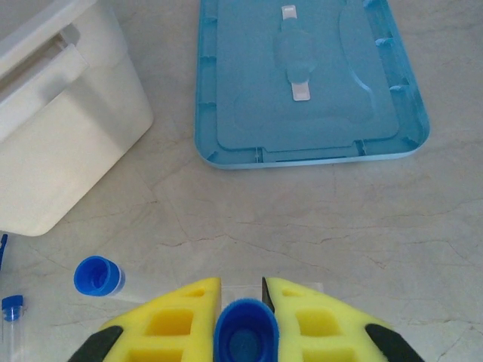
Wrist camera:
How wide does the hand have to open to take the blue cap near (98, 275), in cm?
1.9 cm

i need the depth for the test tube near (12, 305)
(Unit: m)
0.270 m

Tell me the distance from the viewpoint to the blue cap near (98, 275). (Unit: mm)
122 mm

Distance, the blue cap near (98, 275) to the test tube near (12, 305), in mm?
223 mm

